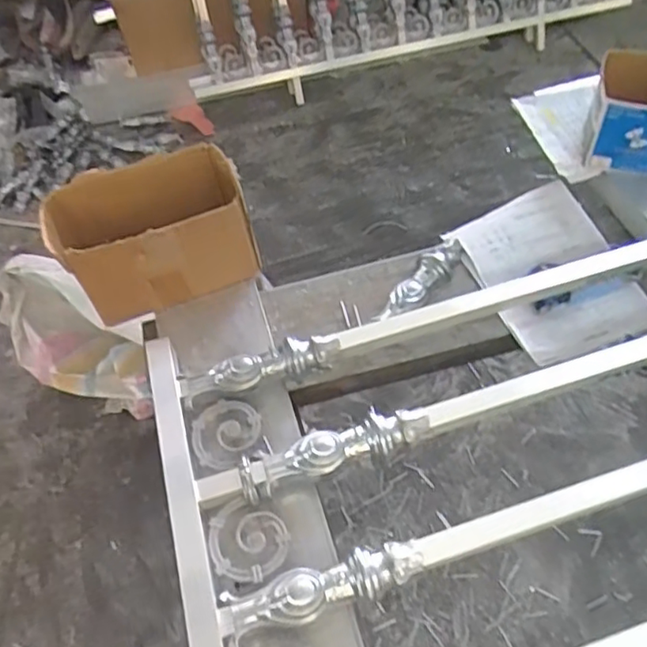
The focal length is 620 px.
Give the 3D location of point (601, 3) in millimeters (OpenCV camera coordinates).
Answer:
(1024, -1178, 2217)

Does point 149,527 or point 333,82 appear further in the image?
point 333,82

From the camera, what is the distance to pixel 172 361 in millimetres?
813

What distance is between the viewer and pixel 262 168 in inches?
81.21

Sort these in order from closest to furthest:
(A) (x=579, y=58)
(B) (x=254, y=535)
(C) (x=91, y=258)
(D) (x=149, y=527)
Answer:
(B) (x=254, y=535) → (C) (x=91, y=258) → (D) (x=149, y=527) → (A) (x=579, y=58)

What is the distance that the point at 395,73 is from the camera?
2.171m

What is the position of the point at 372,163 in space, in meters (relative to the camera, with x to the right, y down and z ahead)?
(0.158, -0.520, 1.987)

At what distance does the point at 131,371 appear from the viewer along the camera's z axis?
4.466 feet

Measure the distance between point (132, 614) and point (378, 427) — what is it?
847 mm

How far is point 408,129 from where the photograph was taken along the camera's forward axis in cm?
214.5

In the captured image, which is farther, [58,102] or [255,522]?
[58,102]

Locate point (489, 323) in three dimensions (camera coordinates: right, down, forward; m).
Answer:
(0.229, -0.001, 0.855)

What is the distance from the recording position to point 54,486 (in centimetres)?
142.9

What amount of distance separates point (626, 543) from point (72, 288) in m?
1.245

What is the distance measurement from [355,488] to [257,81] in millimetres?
1444

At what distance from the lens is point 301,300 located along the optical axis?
0.927 metres

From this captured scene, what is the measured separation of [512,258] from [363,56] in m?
1.455

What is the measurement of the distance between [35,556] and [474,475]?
953 millimetres

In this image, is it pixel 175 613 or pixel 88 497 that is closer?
pixel 175 613

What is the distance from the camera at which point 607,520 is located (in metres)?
1.293

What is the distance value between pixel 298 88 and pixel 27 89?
92.9 cm

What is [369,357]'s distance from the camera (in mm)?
854

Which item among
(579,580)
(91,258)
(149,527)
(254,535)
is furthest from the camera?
(149,527)
